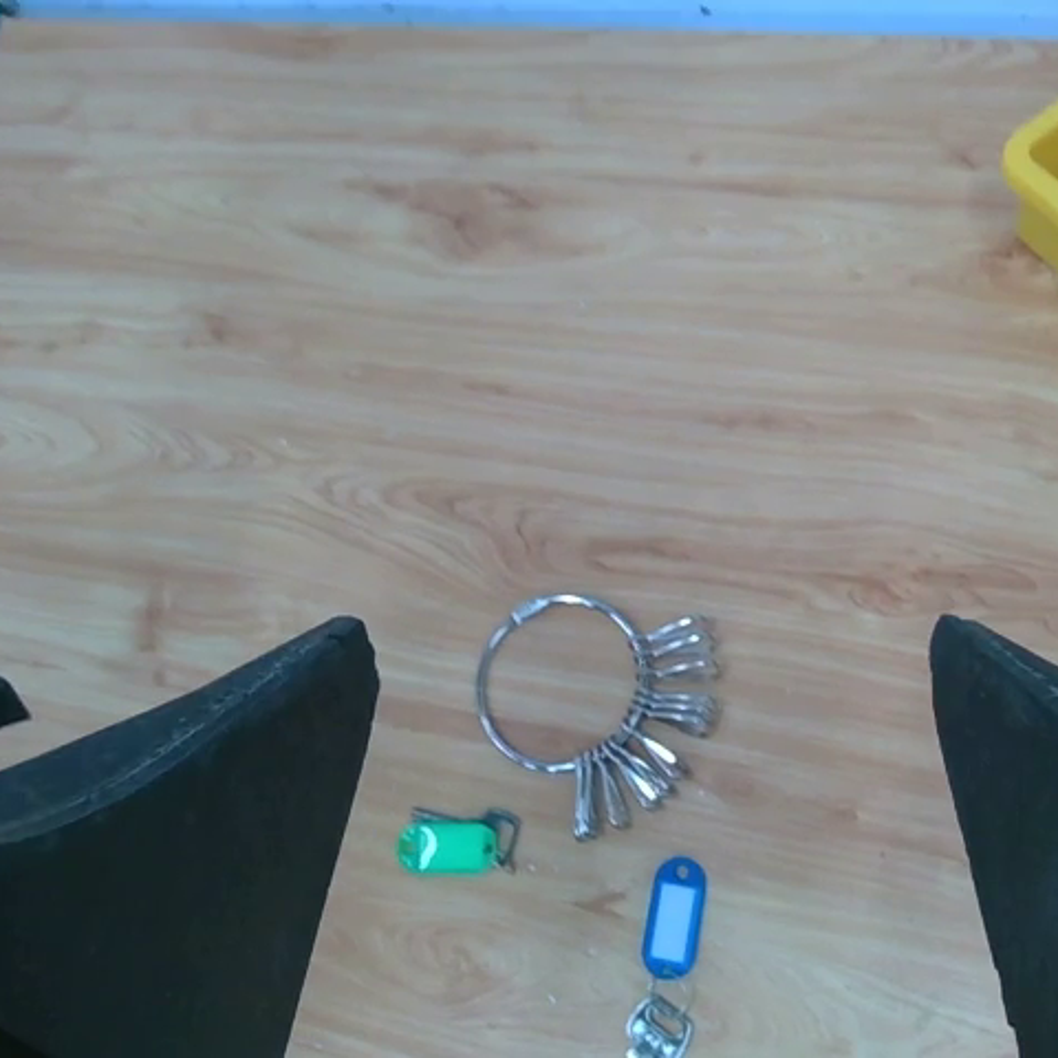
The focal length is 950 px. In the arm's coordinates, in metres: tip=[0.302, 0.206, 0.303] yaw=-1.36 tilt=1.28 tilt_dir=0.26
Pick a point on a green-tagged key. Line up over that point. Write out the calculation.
Green-tagged key: pixel (446, 843)
Going straight down, the gripper lands at: (757, 816)
Error right in the image ≈ -0.139 m
Error up in the image ≈ -0.009 m
Image right, in the arm's axes = (cos(yaw), sin(yaw)) = (cos(-1.36), sin(-1.36)) = (0.209, -0.978)
Image up, in the arm's axes = (-sin(yaw), cos(yaw)) = (0.978, 0.209)
Move = error right × image right + error up × image up = -0.139 × (0.209, -0.978) + (-0.009) × (0.978, 0.209) = (-0.038, 0.134) m
Target = tip + move = (0.302, 0.206) + (-0.038, 0.134) = (0.264, 0.340) m
Length of the move = √((-0.038)² + 0.134²) = 0.139 m
Already lined up (within 0.02 m)? 0.139 ≥ 0.02, so no
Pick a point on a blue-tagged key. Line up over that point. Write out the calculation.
Blue-tagged key: pixel (679, 891)
Going straight down, the gripper lands at: (757, 816)
Error right in the image ≈ -0.034 m
Error up in the image ≈ -0.031 m
Image right, in the arm's axes = (cos(yaw), sin(yaw)) = (cos(-1.36), sin(-1.36)) = (0.209, -0.978)
Image up, in the arm's axes = (-sin(yaw), cos(yaw)) = (0.978, 0.209)
Move = error right × image right + error up × image up = -0.034 × (0.209, -0.978) + (-0.031) × (0.978, 0.209) = (-0.037, 0.027) m
Target = tip + move = (0.302, 0.206) + (-0.037, 0.027) = (0.265, 0.233) m
Length of the move = √((-0.037)² + 0.027²) = 0.046 m
Already lined up (within 0.02 m)? 0.046 ≥ 0.02, so no
